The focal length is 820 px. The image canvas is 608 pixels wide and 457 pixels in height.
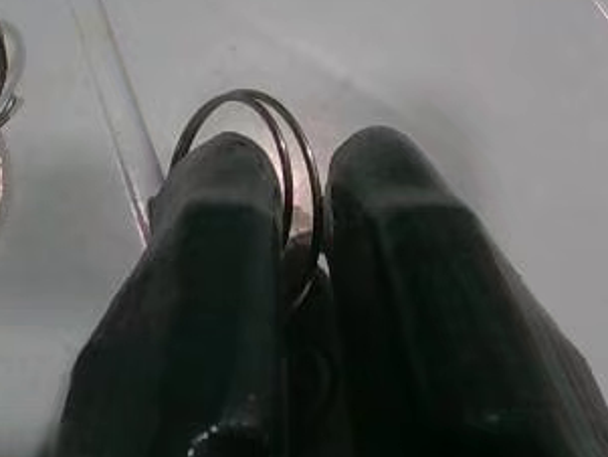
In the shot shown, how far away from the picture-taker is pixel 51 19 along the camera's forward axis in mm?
127

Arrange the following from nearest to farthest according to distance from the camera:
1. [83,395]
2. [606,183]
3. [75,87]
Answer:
[83,395]
[75,87]
[606,183]

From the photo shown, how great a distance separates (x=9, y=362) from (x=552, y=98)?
0.110m

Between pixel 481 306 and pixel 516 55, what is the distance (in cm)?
10.5

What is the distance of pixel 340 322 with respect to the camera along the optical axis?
0.285ft

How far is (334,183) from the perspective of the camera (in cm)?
9.7

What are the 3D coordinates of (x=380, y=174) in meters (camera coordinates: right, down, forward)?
(0.008, -0.006, 0.088)

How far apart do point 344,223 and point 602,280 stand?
0.229 feet

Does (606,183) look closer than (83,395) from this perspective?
No

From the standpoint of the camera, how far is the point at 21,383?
0.101 m

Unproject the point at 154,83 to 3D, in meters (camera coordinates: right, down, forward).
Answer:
(-0.024, -0.023, 0.127)

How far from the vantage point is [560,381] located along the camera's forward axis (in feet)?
0.218

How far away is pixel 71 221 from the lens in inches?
4.42

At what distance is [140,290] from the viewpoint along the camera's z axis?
7.9cm

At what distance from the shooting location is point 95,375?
7.2 cm

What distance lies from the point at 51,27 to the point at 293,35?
0.042 metres

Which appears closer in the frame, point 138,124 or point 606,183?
point 138,124
